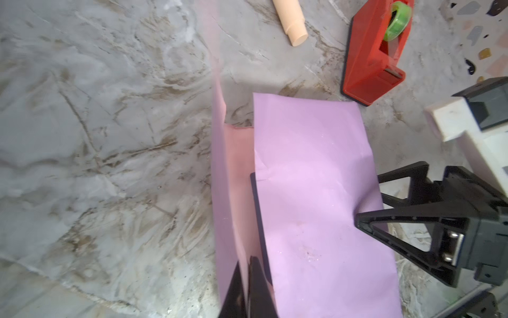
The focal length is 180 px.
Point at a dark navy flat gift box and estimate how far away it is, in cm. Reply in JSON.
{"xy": [258, 217], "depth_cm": 15.7}
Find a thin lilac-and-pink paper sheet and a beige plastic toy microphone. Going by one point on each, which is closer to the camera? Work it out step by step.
Thin lilac-and-pink paper sheet: pixel (316, 193), depth ≈ 17.4 cm
Beige plastic toy microphone: pixel (291, 24), depth ≈ 26.1 cm
Depths: 17.4 < 26.1
Closer to the camera: thin lilac-and-pink paper sheet
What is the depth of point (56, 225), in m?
0.175
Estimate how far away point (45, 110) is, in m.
0.184
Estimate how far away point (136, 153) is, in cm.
20.3
